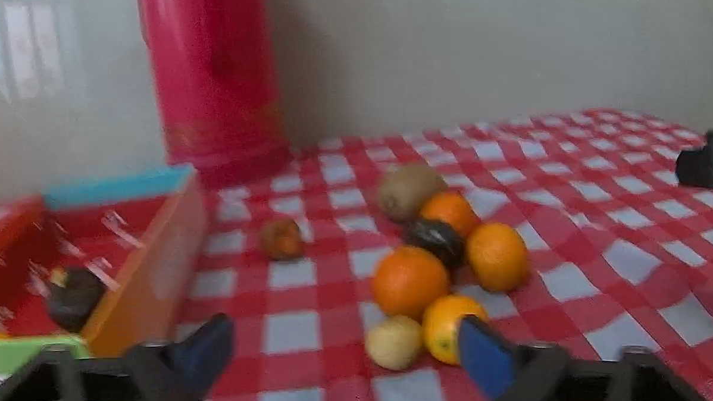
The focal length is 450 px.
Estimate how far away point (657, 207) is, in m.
0.316
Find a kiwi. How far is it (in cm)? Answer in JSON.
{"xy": [406, 185], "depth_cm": 33.4}
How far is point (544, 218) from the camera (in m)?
0.310
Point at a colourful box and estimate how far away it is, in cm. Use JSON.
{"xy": [155, 253], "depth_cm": 23.9}
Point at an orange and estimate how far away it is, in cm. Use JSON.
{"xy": [410, 276], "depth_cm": 22.5}
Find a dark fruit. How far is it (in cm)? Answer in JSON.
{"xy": [436, 236], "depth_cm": 25.3}
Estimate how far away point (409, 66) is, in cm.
59.3
